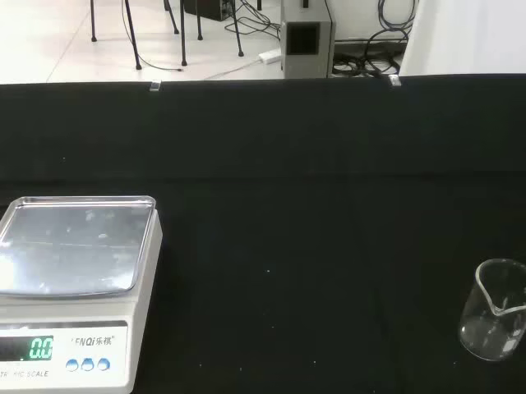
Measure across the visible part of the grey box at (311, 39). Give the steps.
Physical size ≈ 22.6 cm
Opposite edges: (281, 39), (334, 39)
Size in pixels = 334 - 281 = 53 px
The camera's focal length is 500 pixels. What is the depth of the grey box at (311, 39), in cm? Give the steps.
Distance from the camera = focal length · physical size / size in pixels = 500 · 22.6 / 53 = 213.2 cm
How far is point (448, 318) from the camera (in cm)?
60.6
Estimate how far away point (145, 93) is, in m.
1.010
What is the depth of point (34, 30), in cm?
286.5
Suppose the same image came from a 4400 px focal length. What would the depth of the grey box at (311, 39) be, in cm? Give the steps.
Distance from the camera = focal length · physical size / size in pixels = 4400 · 22.6 / 53 = 1876.2 cm
